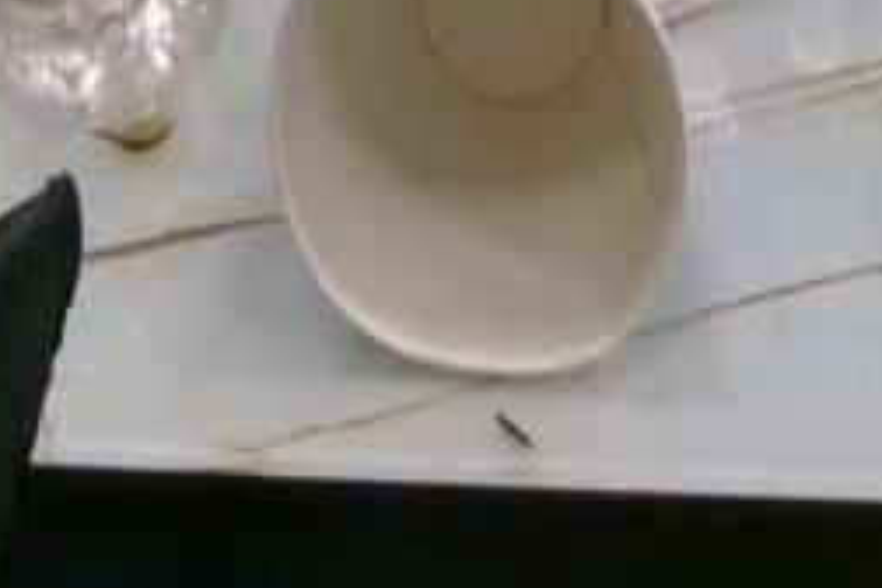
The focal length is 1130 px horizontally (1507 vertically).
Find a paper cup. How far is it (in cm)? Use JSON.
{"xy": [495, 250], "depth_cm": 28.7}
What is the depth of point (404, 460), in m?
0.24
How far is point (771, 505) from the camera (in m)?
0.24
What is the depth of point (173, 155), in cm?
33.2
